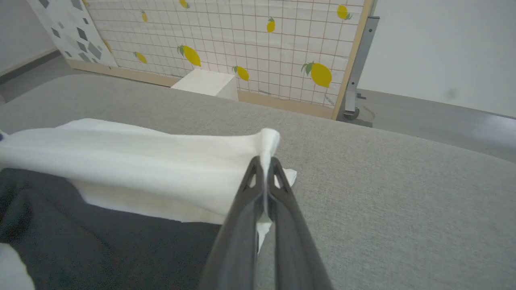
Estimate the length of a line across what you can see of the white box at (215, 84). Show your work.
Physical size ≈ 24.8 cm
Opposite edges: (182, 78), (236, 88)
Size in the image = sqrt((236 - 182)^2 + (88 - 78)^2) = 55 px
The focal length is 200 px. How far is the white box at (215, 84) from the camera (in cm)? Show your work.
Distance = focal length * physical size / size in the image = 200 * 24.8 / 55 = 90.2 cm
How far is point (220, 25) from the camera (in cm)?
75.8
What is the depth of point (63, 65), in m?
1.41
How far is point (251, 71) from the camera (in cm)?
84.9
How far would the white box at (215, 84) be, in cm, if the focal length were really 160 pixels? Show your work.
Distance = focal length * physical size / size in the image = 160 * 24.8 / 55 = 72.1 cm
